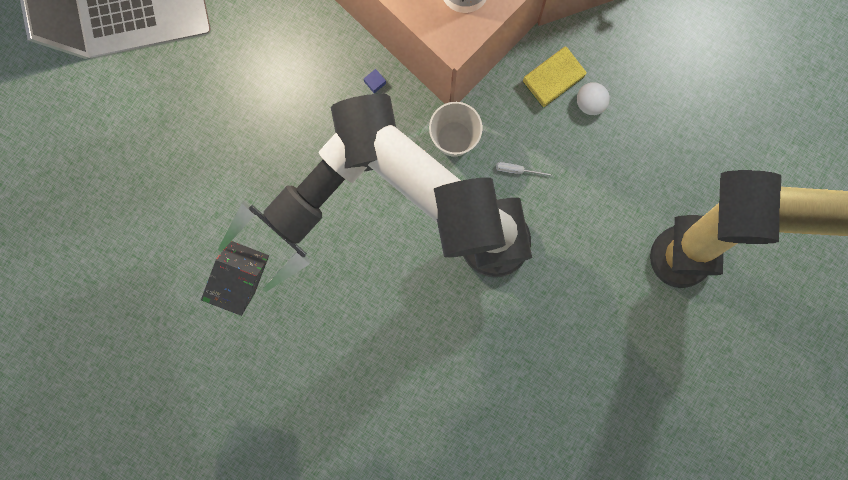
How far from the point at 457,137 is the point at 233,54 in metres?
0.42

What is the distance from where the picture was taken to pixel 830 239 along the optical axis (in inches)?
113.71

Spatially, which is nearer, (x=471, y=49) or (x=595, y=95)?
(x=471, y=49)

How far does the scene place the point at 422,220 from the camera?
2890 mm

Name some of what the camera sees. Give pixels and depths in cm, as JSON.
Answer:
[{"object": "ball", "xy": [593, 98], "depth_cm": 285.8}, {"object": "sponge", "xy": [554, 76], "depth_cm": 288.3}]

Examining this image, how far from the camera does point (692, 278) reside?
9.333ft

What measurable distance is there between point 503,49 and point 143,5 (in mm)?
636

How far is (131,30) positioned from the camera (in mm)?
2914

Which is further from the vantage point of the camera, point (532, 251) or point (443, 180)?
point (532, 251)

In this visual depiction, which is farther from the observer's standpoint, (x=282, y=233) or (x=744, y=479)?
(x=744, y=479)

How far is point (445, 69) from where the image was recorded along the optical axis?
8.676 ft

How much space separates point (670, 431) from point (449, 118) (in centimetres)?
65.7

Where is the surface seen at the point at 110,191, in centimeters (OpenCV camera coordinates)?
(-54.4, -8.4, 289.4)

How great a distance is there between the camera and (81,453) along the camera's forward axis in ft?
9.33

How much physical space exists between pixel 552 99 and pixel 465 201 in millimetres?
539

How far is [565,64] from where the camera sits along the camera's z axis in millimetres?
2885

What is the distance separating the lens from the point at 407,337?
2.87 meters

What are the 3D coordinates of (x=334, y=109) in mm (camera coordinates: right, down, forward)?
(-135, -197, 2520)
